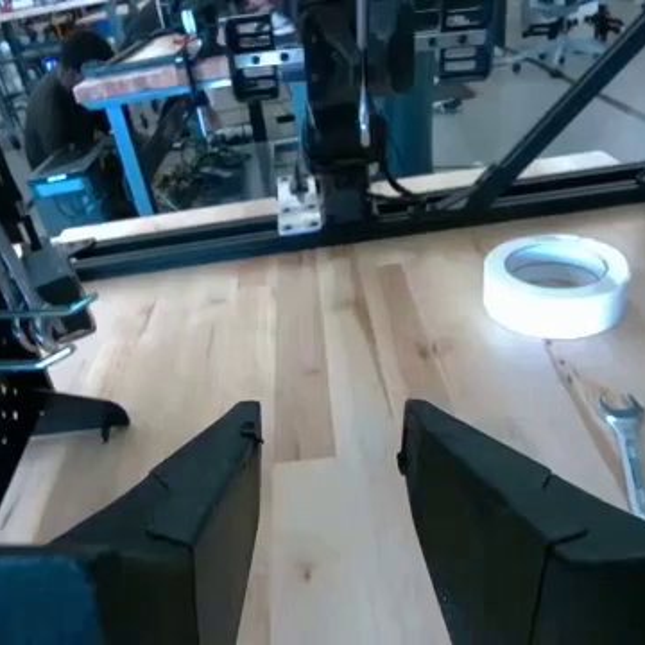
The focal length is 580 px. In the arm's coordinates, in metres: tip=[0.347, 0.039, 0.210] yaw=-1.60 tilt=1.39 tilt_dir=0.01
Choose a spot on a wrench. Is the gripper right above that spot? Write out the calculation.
Wrench: pixel (624, 418)
Where the gripper would land: below the picture
Error right in the picture ~ 0.176 m
Error up in the picture ~ 0.214 m
Picture right, in the arm's axes = (cos(yaw), sin(yaw)) = (cos(-1.60), sin(-1.60)) = (-0.029, -1.000)
Picture up, in the arm's axes = (-sin(yaw), cos(yaw)) = (1.000, -0.029)
Move = error right * picture right + error up * picture up = 0.176 * (-0.029, -1.000) + 0.214 * (1.000, -0.029) = (0.209, -0.182) m
Goal = tip + move = (0.347, 0.039) + (0.209, -0.182) = (0.556, -0.143) m
Distance to move = sqrt(0.209**2 + (-0.182)**2) = 0.277 m
Lined up (within 0.02 m)? 0.277 >= 0.02, so no
